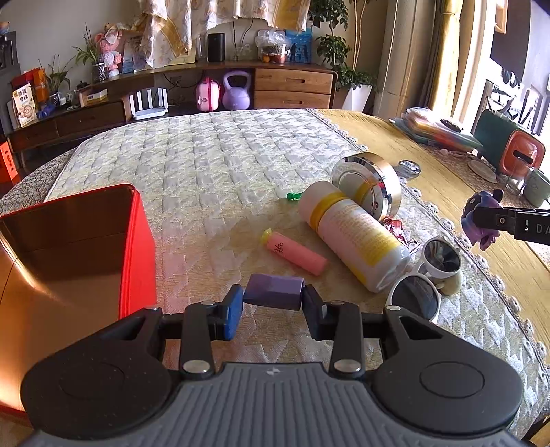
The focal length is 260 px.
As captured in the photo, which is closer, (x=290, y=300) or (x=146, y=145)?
(x=290, y=300)

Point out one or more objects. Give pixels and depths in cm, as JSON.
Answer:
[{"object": "round tin", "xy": [371, 179], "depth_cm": 21.4}, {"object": "quilted table cover", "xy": [213, 162], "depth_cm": 34.5}]

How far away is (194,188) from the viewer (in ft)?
0.966

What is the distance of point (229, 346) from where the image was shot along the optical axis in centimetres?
16.0

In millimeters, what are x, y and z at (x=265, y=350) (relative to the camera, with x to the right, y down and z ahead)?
(-5, 82, 159)

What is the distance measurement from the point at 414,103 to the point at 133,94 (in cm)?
192.0

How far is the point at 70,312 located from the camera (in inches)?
6.16

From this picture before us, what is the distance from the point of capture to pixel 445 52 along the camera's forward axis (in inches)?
40.60

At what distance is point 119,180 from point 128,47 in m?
1.725

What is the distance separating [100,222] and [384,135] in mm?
530

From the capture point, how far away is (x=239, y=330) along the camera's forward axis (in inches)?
6.67

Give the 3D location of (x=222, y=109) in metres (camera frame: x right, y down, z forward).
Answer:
(-0.318, -0.759, 1.496)

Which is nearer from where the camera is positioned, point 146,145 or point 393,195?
point 393,195

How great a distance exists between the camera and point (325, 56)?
1.479m

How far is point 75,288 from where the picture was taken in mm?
173

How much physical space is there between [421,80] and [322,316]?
1909 mm

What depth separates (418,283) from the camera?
177 mm

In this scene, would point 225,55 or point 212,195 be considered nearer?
point 212,195
